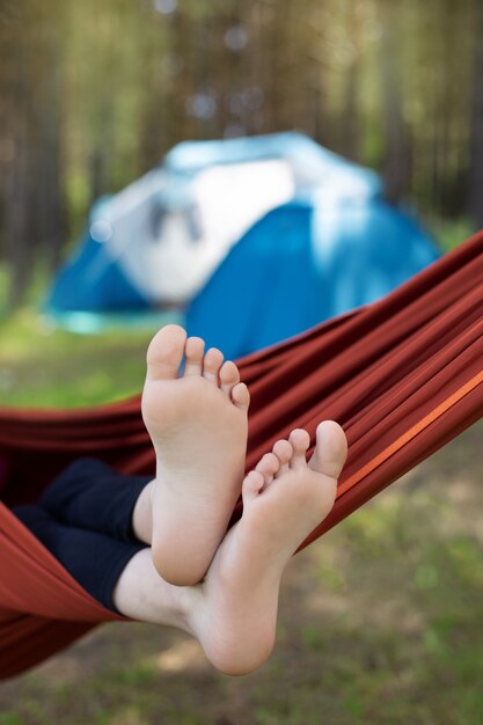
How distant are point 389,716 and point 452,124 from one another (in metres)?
14.7

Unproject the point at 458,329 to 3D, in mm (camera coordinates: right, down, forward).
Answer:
(305, -47, 1357)

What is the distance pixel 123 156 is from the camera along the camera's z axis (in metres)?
19.5

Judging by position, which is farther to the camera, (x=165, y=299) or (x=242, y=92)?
(x=242, y=92)

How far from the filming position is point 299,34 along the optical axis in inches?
546

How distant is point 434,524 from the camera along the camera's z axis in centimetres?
279

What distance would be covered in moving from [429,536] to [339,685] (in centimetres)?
84

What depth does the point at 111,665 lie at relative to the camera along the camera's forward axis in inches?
81.5

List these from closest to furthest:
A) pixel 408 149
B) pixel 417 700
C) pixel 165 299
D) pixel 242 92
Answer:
pixel 417 700
pixel 165 299
pixel 408 149
pixel 242 92

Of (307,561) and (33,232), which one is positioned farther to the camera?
(33,232)

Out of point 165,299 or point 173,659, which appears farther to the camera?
point 165,299

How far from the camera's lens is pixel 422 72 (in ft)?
50.1

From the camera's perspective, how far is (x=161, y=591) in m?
1.25

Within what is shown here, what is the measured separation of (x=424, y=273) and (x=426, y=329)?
20cm

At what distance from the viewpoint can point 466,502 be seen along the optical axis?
296 centimetres

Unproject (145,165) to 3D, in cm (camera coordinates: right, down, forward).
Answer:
(-151, -310, 1512)

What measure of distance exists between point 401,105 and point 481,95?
17.6 feet

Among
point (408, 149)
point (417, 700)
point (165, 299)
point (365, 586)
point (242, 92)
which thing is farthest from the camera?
point (242, 92)

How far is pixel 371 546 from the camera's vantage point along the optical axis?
2.65m

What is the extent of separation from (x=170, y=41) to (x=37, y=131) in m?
3.97

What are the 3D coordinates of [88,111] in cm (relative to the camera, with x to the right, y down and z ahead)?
(-223, -366, 1405)

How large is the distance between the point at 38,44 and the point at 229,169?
476 centimetres

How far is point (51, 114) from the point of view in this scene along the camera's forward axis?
11.1 m
